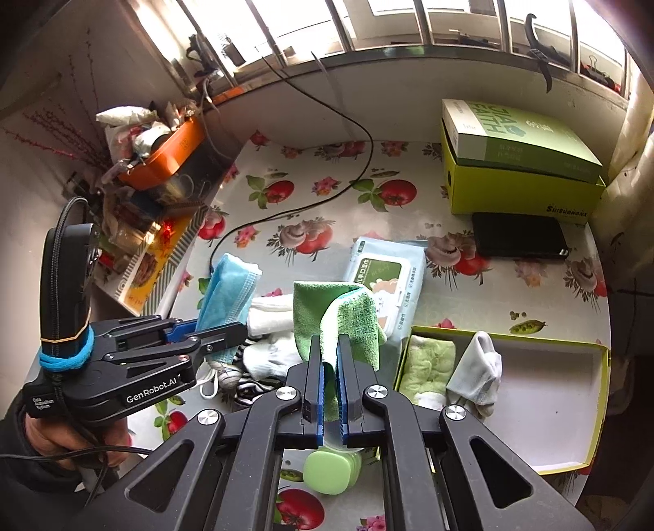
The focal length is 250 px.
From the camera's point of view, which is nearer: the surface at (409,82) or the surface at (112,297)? surface at (409,82)
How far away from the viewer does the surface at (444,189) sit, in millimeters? 378
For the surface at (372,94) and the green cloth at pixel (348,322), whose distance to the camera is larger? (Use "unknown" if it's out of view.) surface at (372,94)
